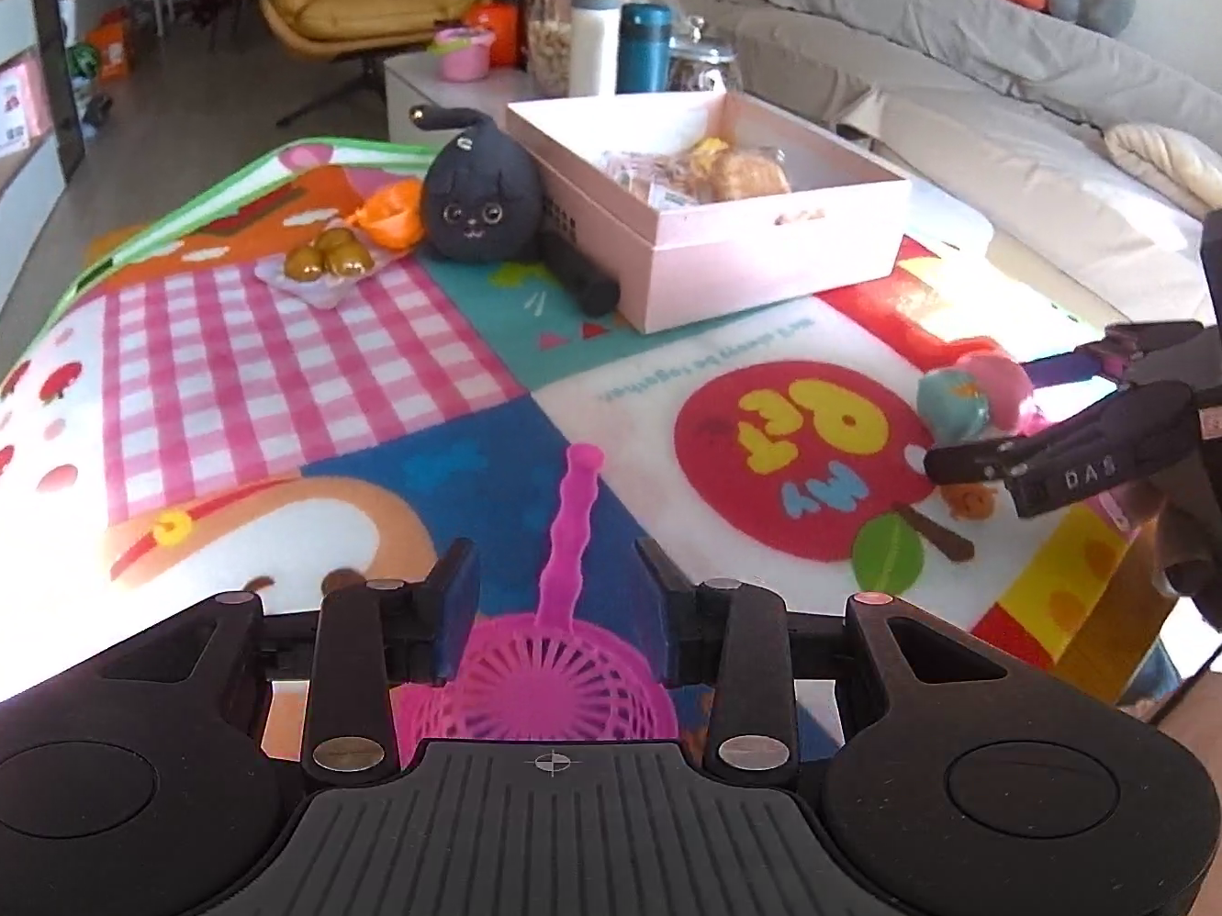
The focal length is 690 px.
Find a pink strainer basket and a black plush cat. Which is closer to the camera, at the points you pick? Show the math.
Pink strainer basket: at (540, 675), depth: about 18.8 cm
Black plush cat: at (484, 186), depth: about 35.7 cm
Compare the depths: 18.8 < 35.7
Answer: pink strainer basket
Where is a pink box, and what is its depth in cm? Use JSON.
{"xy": [729, 256], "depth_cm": 33.7}
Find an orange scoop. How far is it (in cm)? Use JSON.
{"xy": [392, 215], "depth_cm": 40.8}
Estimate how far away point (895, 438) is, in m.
0.29
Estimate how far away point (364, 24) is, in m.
1.83
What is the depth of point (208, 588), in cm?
21.4
